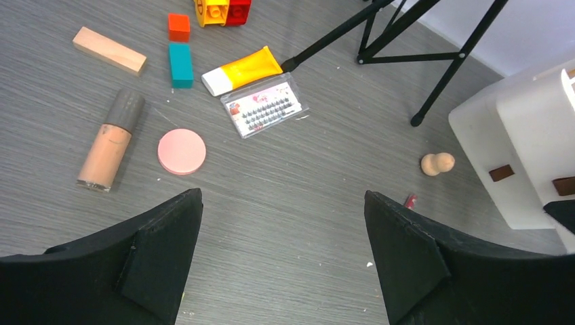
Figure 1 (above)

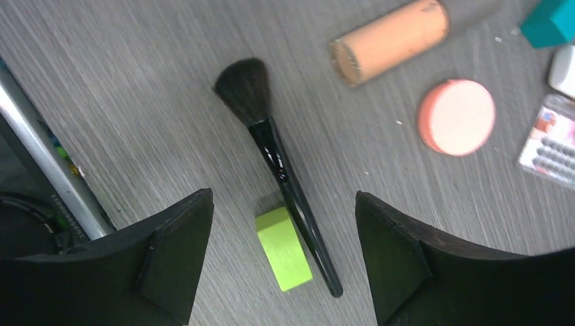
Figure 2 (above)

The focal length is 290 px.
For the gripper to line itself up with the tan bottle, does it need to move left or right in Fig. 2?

right

